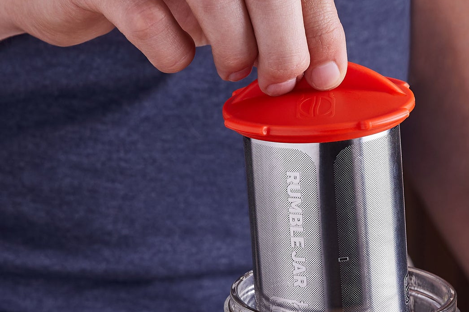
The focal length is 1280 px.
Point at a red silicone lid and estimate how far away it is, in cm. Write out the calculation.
Location: (321, 109)
Endpoints: (225, 118), (413, 99)
Apparent size = √((413 − 225)² + (118 − 99)²) = 189 px
Physical size ≈ 6.7 cm
Depth = focal length × physical size / apparent size = 1280 × 6.7 / 189 = 45.4 cm
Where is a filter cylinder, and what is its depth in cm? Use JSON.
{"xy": [327, 199], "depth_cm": 45.1}
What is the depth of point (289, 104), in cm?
45.8
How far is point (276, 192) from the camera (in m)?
0.46
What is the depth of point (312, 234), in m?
0.46
